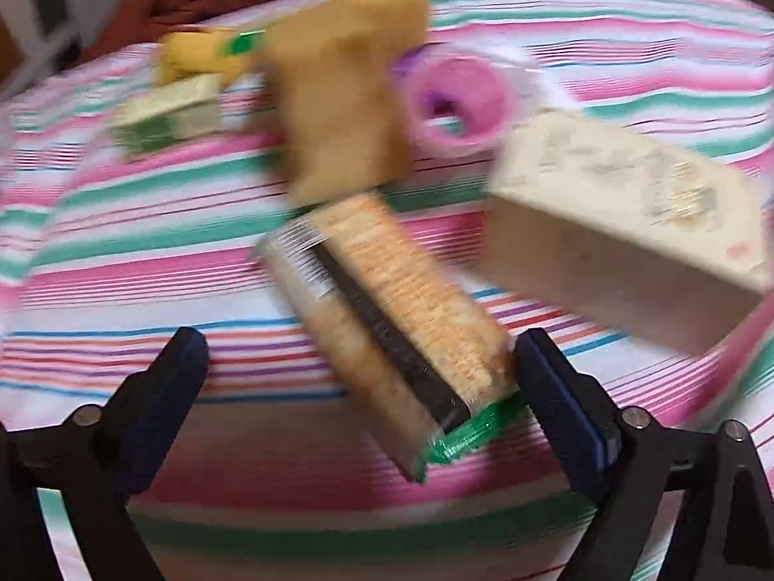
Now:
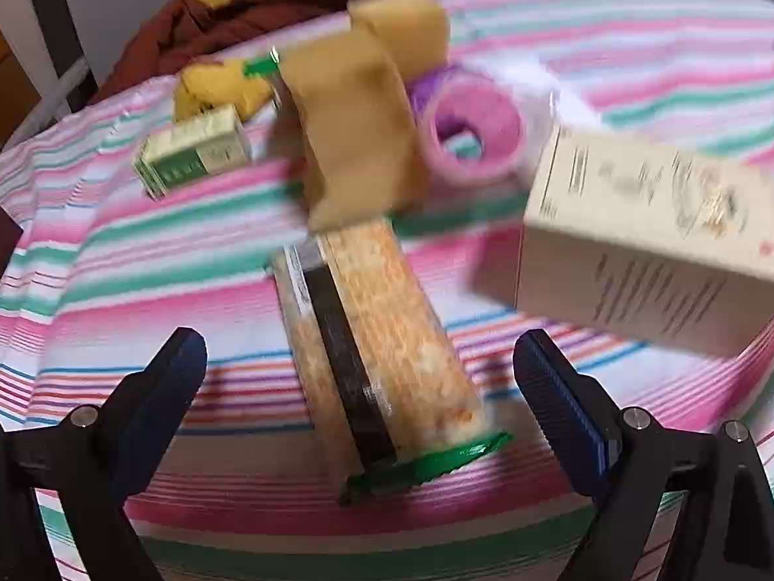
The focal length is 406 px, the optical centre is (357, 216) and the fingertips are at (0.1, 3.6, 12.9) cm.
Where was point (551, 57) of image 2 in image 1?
[538, 46]
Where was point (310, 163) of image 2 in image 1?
[292, 134]
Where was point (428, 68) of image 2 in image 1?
[411, 49]
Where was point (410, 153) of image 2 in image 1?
[392, 128]
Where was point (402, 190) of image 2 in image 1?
[383, 164]
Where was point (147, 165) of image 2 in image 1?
[126, 129]
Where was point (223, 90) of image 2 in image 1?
[206, 57]
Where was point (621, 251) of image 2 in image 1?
[592, 235]
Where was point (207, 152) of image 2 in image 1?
[188, 118]
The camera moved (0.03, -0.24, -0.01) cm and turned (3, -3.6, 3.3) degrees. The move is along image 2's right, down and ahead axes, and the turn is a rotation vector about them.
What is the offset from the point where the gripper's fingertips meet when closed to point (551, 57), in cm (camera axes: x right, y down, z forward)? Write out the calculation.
Match in image 1: (538, 46)
Lens distortion: too large to triangulate
Depth by eye ≈ 24.4 cm
Right of the camera ≈ 13.6 cm
Down from the camera ≈ -11.1 cm
Offset = (right, down, depth) - fingertips = (13.6, -11.1, 24.4) - (0.1, 3.6, 12.9) = (13.5, -14.7, 11.5) cm
Between the fingers? no
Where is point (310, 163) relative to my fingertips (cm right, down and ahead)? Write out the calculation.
Match in image 1: (292, 134)
Lens distortion: small
Without the rotation = (292, 134) rotated by (-3, 3.6, -3.3) degrees = (314, 160)
Parallax in x = 314 - 310 = 4 px, too small to triangulate
Depth by eye ≈ 14.8 cm
Right of the camera = (x - centre x) × depth / focal length = (310 - 357) × 14.8 / 406 = -1.7 cm
Down from the camera = (y - centre y) × depth / focal length = (163 - 216) × 14.8 / 406 = -1.9 cm
Offset = (right, down, depth) - fingertips = (-1.7, -1.9, 14.8) - (0.1, 3.6, 12.9) = (-1.8, -5.5, 1.9) cm
Between the fingers? no
